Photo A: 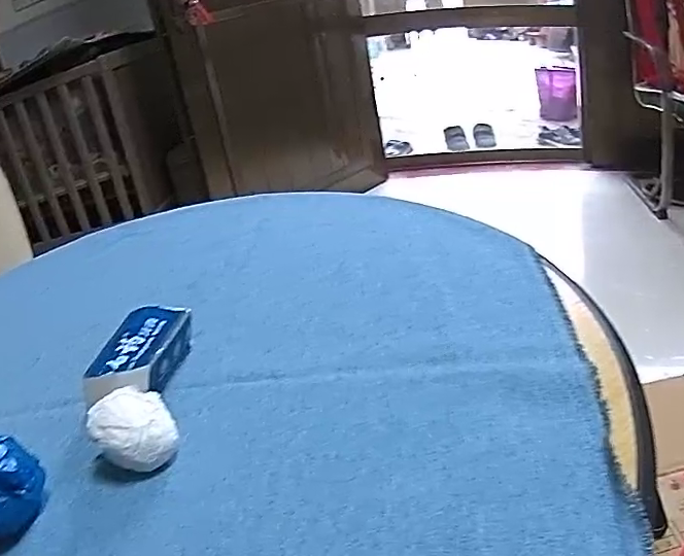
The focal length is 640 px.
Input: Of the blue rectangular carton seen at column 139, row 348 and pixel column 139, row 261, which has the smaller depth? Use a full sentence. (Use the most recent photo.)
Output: In the depth comparison of the blue rectangular carton seen at column 139, row 348 and pixel column 139, row 261, the closer one is the blue rectangular carton seen at column 139, row 348.
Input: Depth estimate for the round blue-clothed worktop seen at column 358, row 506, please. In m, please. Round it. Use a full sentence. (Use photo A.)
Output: Seen from the camera, the round blue-clothed worktop seen at column 358, row 506 lies at a depth of 0.31 metres.
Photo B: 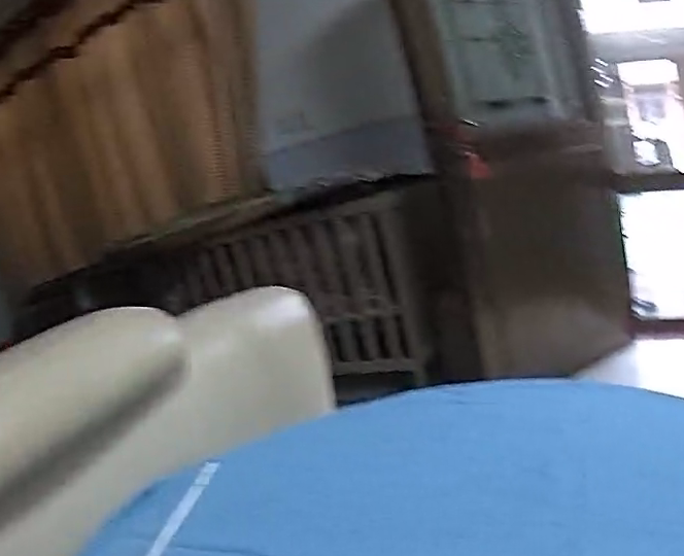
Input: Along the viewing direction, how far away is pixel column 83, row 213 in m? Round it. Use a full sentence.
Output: The image puts pixel column 83, row 213 at a depth of 3.71 metres.
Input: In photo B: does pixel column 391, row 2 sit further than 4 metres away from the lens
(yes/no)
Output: no
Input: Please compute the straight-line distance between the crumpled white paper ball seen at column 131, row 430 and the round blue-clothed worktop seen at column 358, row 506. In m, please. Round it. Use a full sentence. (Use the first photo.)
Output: The crumpled white paper ball seen at column 131, row 430 and the round blue-clothed worktop seen at column 358, row 506 are 0.14 metres apart.
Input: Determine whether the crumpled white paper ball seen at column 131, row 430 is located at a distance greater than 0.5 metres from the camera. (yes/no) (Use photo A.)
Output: no
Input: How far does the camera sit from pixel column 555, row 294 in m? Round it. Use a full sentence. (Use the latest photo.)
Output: The distance between the camera and pixel column 555, row 294 comes out to 2.30 metres.
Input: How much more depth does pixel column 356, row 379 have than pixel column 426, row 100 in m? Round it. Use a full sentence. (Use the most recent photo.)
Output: Along the viewing axis, pixel column 356, row 379 lies beyond pixel column 426, row 100 by 0.52 metres.
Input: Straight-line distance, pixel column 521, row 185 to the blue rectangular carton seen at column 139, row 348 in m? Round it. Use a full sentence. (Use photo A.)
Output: Measured in 3D, the distance from pixel column 521, row 185 to the blue rectangular carton seen at column 139, row 348 is 2.34 metres.
